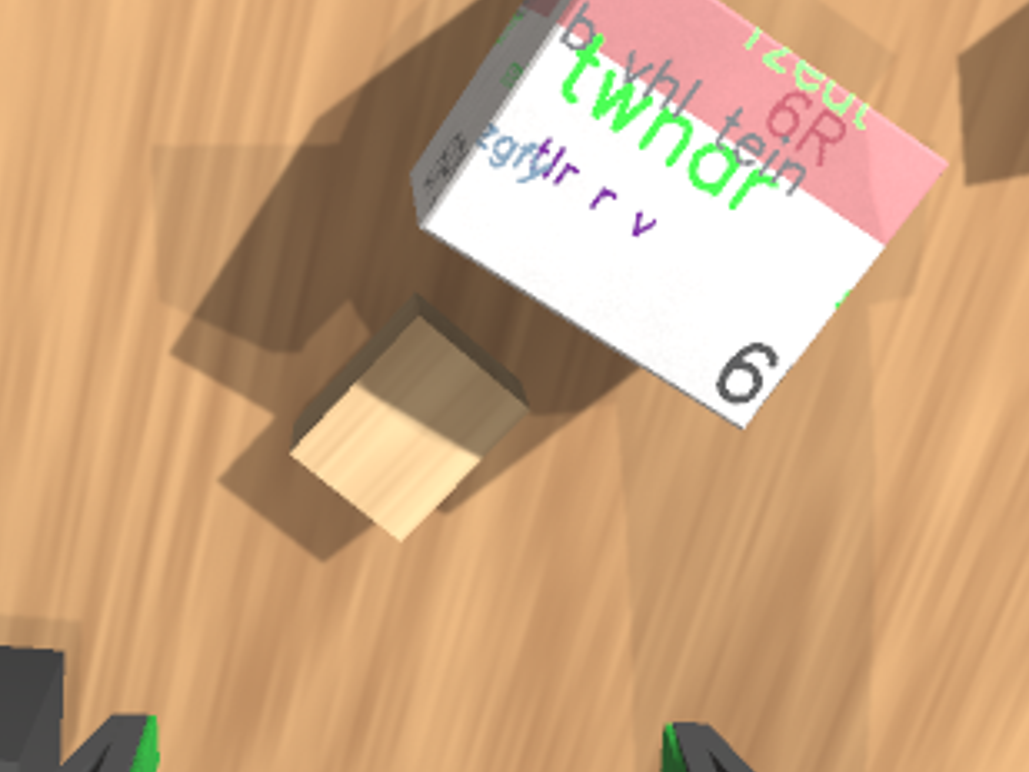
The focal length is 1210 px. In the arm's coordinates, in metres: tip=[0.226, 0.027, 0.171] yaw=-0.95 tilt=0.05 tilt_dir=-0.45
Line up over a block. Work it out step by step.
Block: at (407, 417)
Where the gripper would land: (396, 470)
Offset right in the picture ≈ 0.002 m
Offset up in the picture ≈ 0.011 m
Picture right, in the arm's axes = (cos(yaw), sin(yaw)) = (cos(-0.95), sin(-0.95)) = (0.582, -0.813)
Picture up, in the arm's axes = (-sin(yaw), cos(yaw)) = (0.813, 0.582)
Move = offset right × picture right + offset up × picture up = 0.002 × (0.582, -0.813) + 0.011 × (0.813, 0.582) = (0.010, 0.005) m
Target = tip + move = (0.226, 0.027) + (0.010, 0.005) = (0.236, 0.032) m
Length of the move = √(0.010² + 0.005²) = 0.011 m
Lined up already (within 0.02 m)? 0.011 < 0.02, so yes
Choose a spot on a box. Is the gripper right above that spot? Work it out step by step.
Box: at (667, 174)
Where the gripper would land: (396, 470)
Offset right in the picture ≈ 0.043 m
Offset up in the picture ≈ 0.067 m
Picture right, in the arm's axes = (cos(yaw), sin(yaw)) = (cos(-0.95), sin(-0.95)) = (0.582, -0.813)
Picture up, in the arm's axes = (-sin(yaw), cos(yaw)) = (0.813, 0.582)
Move = offset right × picture right + offset up × picture up = 0.043 × (0.582, -0.813) + 0.067 × (0.813, 0.582) = (0.079, 0.004) m
Target = tip + move = (0.226, 0.027) + (0.079, 0.004) = (0.305, 0.031) m
Length of the move = √(0.079² + 0.004²) = 0.079 m
Lined up (within 0.02 m)? 0.079 ≥ 0.02, so no
